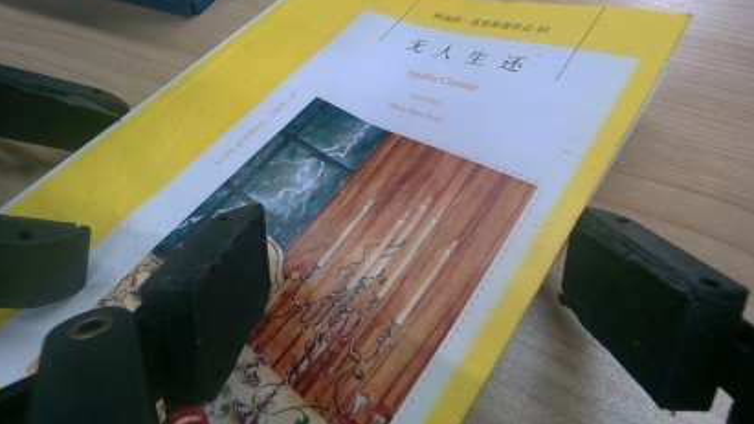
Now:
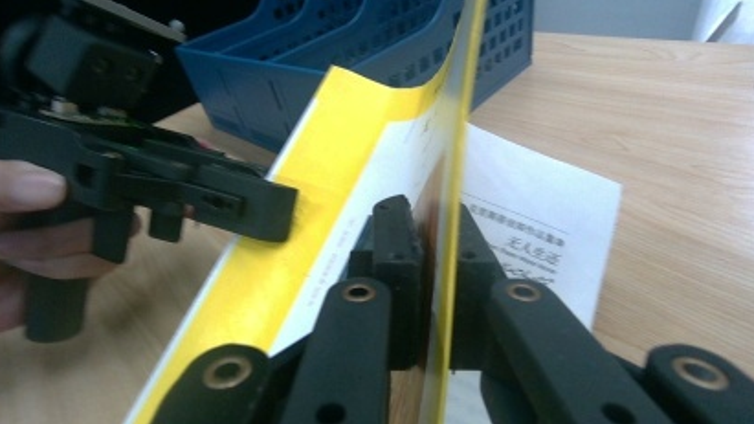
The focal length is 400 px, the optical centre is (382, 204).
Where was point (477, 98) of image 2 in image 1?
out of view
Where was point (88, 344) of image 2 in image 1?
out of view
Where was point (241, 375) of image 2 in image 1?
on the gripper
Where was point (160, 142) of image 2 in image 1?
out of view
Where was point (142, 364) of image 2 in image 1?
out of view
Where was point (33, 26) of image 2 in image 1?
out of view
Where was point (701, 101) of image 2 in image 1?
out of view
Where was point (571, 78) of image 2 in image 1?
out of view
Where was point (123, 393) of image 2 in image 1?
out of view
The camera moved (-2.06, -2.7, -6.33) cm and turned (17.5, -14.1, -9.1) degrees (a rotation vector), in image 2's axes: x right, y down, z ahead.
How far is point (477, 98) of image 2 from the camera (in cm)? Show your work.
In image 1: out of view, so can't triangulate
Estimated depth ≈ 36.6 cm
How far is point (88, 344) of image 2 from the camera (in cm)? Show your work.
In image 1: out of view, so can't triangulate
Estimated depth ≈ 23.2 cm
